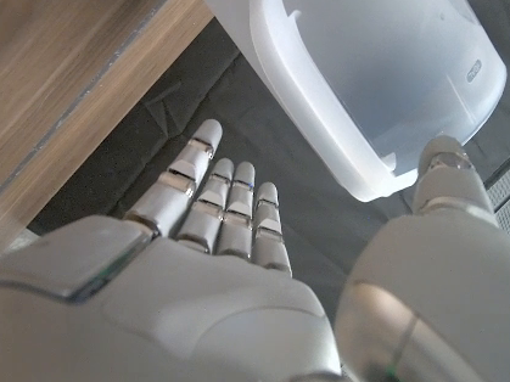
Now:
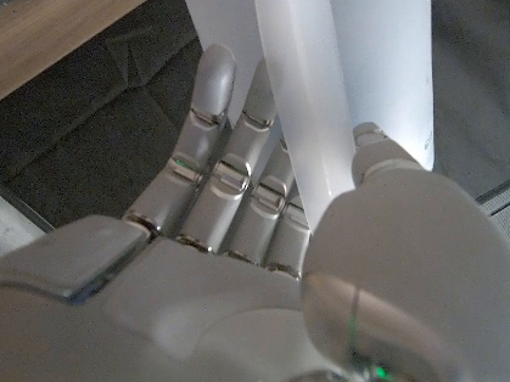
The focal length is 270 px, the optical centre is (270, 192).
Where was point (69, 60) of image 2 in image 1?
[119, 128]
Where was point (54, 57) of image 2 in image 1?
[108, 129]
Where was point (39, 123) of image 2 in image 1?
[102, 188]
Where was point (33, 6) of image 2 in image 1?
[103, 89]
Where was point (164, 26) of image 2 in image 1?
[190, 78]
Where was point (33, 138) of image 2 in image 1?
[98, 202]
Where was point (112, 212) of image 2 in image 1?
hidden
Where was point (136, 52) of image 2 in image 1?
[171, 107]
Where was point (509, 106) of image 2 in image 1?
out of view
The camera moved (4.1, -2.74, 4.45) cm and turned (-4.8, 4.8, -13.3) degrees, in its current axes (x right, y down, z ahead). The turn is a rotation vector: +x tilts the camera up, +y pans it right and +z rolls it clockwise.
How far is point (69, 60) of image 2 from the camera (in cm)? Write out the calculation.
In image 1: (119, 128)
Lens distortion: small, but non-square pixels can throw off triangulation
Depth ≈ 51.8 cm
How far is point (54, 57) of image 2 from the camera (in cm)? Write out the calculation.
In image 1: (108, 129)
Lens distortion: small, but non-square pixels can throw off triangulation
Depth ≈ 48.1 cm
